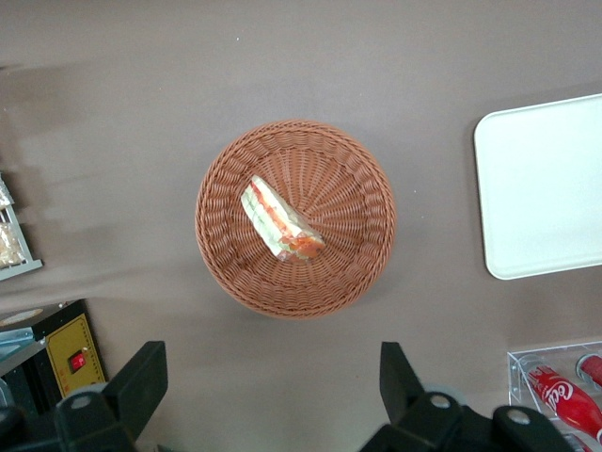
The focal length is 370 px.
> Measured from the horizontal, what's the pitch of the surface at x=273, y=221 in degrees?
48 degrees
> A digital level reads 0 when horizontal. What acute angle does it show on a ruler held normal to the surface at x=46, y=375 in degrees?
21 degrees
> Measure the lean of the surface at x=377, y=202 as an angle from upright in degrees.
35 degrees
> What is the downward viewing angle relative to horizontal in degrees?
82 degrees
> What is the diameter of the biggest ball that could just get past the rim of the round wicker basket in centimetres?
27.5 centimetres
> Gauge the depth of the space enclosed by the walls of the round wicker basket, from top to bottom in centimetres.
4.3 centimetres
